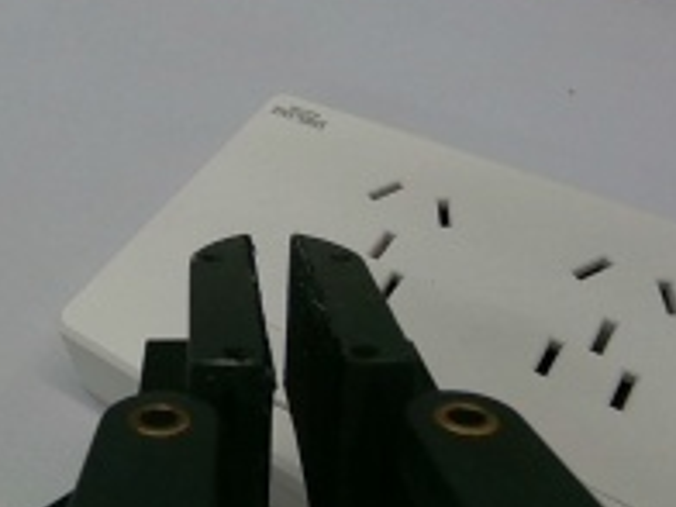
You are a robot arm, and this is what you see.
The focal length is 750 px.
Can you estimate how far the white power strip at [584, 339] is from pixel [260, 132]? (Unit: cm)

Around 9 cm, point to point.

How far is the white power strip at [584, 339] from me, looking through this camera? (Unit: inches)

The depth is 6 in.

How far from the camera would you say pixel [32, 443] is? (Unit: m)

Estimated at 0.15 m.

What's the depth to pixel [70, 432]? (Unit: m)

Its depth is about 0.16 m.

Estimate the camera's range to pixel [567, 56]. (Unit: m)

Depth: 0.24 m.

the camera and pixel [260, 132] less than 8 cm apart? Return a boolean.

False

